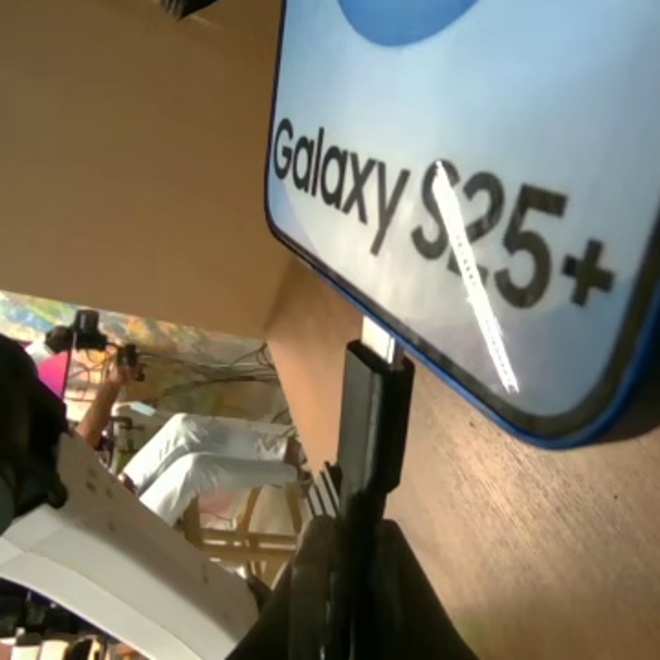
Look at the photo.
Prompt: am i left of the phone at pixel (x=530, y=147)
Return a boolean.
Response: True

